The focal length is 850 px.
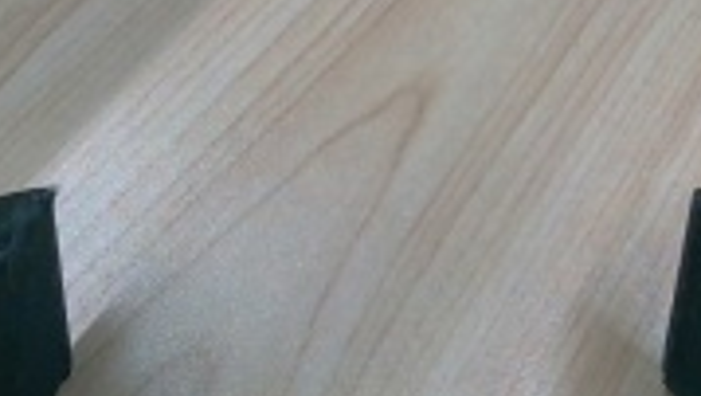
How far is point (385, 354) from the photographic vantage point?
103 millimetres

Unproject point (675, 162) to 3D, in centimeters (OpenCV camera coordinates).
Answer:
(4.5, -0.5, 12.0)

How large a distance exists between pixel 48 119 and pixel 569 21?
77 millimetres

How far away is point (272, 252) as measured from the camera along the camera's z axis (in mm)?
109

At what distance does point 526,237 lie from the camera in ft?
0.370

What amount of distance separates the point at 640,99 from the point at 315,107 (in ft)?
0.153

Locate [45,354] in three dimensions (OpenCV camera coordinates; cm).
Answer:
(-3.1, 1.6, 8.5)

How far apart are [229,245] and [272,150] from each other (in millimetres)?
15

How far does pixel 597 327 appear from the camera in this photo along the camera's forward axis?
0.107 meters

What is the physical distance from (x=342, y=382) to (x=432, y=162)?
0.034 meters

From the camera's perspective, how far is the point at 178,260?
0.353 ft

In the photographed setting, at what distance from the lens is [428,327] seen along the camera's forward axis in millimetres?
105

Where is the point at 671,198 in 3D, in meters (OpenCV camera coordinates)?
(0.043, 0.000, 0.117)

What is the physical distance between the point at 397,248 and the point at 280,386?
0.078ft

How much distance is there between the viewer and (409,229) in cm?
11.2

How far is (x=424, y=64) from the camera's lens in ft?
0.412

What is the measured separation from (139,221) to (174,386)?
2.3 cm

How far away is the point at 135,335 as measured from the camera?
10.2cm
